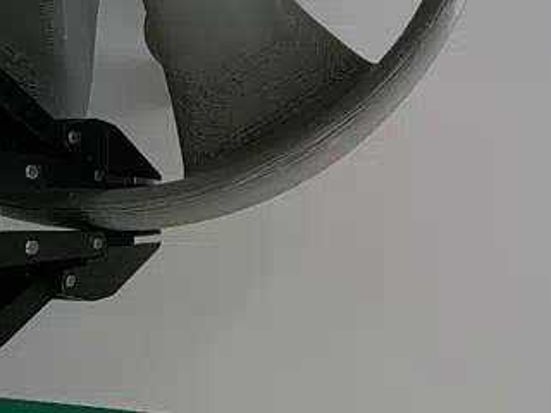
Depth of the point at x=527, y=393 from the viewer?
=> 11.0 in.
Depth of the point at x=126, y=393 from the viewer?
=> 12.1 in.
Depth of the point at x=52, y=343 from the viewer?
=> 12.5 in.
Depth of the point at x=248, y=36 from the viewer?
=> 5.5 in.
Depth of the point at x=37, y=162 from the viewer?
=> 4.2 in.
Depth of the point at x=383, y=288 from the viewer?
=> 11.8 in.
